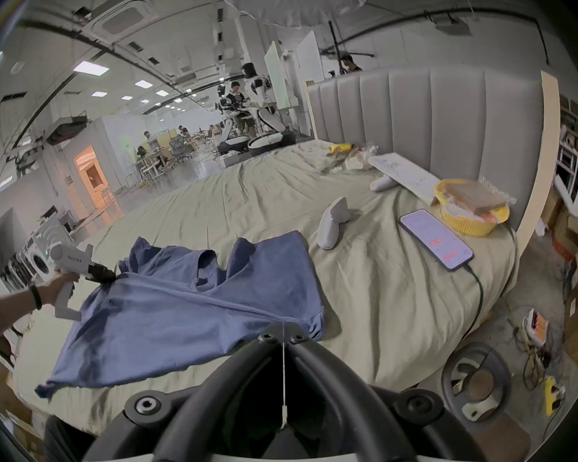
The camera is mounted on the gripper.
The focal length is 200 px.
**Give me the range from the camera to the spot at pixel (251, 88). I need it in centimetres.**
Depth: 226.9 centimeters.

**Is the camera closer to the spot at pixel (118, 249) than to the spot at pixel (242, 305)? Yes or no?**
no

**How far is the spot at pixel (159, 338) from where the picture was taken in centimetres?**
Approximately 25.2 centimeters.

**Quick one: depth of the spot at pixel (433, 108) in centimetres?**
Estimated at 36.3 centimeters.

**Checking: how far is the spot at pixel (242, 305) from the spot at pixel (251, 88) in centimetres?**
approx 295.3 centimeters

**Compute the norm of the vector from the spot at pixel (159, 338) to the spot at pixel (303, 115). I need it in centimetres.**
I get 400.8 centimeters.

